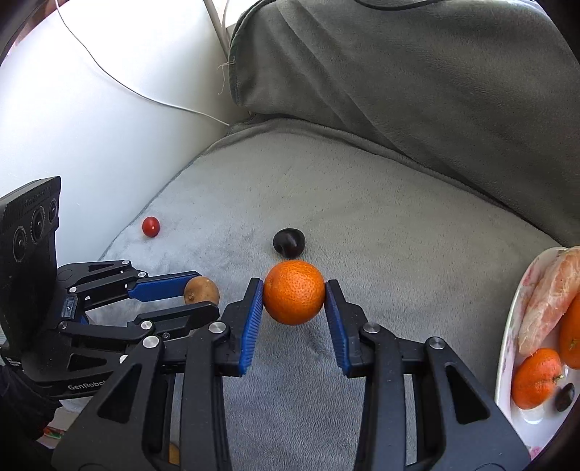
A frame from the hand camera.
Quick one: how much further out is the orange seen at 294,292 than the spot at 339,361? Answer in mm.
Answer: 33
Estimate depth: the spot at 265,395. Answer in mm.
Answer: 113
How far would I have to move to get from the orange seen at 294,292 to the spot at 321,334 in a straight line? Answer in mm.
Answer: 50
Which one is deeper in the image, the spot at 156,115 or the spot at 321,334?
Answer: spot at 156,115
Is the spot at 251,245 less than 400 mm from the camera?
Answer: Yes.
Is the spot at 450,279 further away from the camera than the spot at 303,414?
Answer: Yes.
